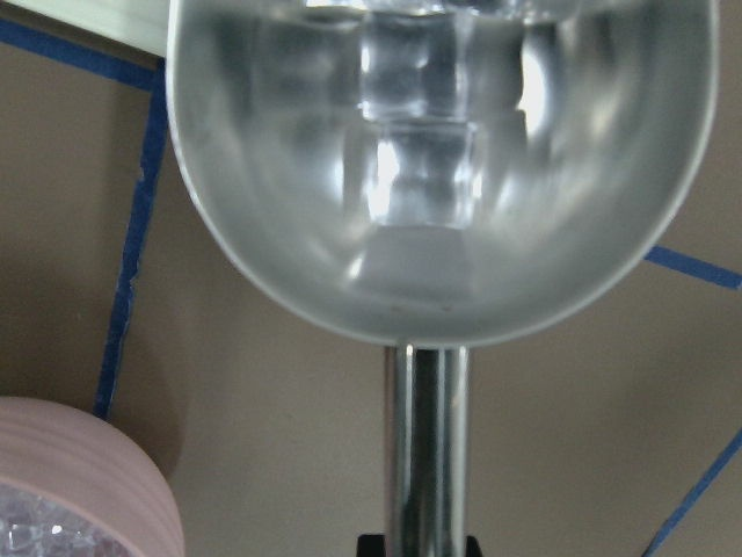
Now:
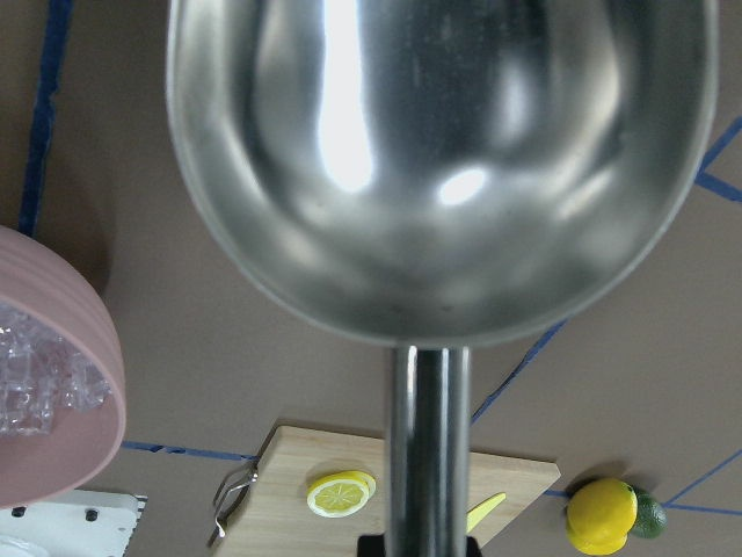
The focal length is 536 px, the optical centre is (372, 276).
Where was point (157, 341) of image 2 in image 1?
[227, 521]
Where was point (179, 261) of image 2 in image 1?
[250, 434]
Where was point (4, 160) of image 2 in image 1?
[85, 342]
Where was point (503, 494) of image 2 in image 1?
out of view
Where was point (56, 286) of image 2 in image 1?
[121, 475]
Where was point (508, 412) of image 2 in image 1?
out of view
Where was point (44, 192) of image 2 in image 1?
[121, 370]
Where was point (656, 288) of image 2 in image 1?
out of view
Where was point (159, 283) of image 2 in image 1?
[230, 458]
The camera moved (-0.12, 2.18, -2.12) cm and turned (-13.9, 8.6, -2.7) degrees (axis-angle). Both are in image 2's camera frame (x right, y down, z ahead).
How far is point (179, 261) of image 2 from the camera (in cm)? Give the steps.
In image 1: (250, 434)
Lens distortion: small
With the camera's turn undone = (250, 434) rotated by (13.9, -8.6, 2.7) degrees = (164, 296)
Disparity in y = 296 - 261 = 35 px
Pixels from centre = 296 - 276 = 20 px
Depth = (focal length * move down - pixels from centre * move ahead) / disparity = (536 * 2.18 - 20 * (-2.12)) / 35 = (1168.48 - (-42.4)) / 35 = 1210.88 / 35 = 34.6 cm
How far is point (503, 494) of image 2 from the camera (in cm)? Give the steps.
In image 1: out of view, so can't triangulate
Depth by eye: about 60.0 cm
